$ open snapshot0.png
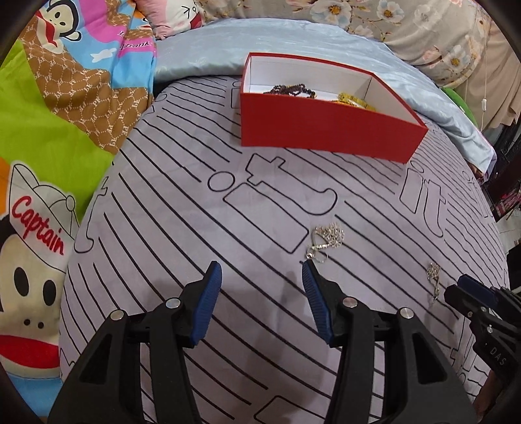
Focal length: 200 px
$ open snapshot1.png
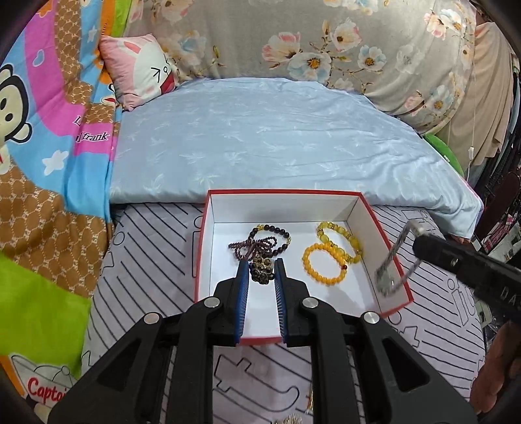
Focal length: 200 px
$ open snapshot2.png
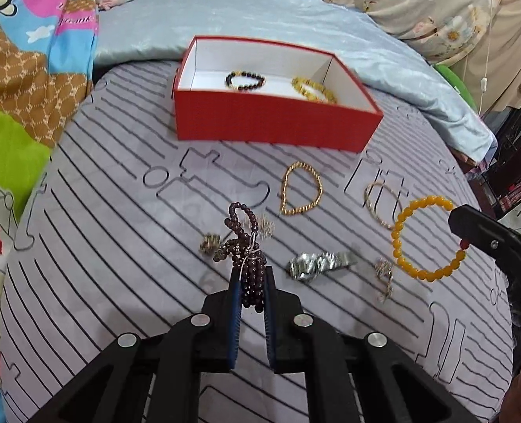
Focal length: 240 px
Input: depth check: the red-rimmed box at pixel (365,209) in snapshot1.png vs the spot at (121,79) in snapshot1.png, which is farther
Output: the spot at (121,79) in snapshot1.png
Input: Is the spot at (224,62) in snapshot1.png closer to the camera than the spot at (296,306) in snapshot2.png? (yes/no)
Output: no
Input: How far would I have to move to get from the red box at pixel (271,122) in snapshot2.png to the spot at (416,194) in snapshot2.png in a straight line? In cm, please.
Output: around 21.2 cm
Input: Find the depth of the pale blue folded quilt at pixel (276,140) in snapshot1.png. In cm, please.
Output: around 42.5 cm
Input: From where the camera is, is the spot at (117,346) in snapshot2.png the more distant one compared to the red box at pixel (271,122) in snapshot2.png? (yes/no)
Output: no
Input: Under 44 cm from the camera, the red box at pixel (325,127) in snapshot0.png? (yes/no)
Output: yes
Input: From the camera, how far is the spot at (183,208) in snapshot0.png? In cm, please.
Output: around 16.6 cm
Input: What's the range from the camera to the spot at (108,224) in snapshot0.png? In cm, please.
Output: around 15.0 cm
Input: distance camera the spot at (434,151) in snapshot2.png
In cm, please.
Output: around 33.8 cm
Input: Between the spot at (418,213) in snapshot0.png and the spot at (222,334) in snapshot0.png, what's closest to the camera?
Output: the spot at (222,334) in snapshot0.png
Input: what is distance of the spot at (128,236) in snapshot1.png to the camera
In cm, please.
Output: around 25.9 cm
